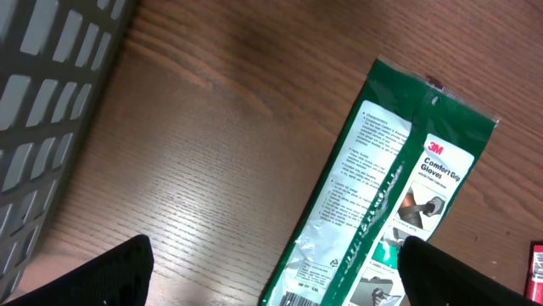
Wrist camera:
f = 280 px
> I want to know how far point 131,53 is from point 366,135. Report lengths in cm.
21.9 centimeters
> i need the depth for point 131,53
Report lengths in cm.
23.1 centimeters
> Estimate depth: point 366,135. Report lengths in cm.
25.5 centimeters
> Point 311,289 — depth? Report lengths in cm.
26.7 centimeters
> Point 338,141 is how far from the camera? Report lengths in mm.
259 millimeters
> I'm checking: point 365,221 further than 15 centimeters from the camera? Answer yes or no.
yes
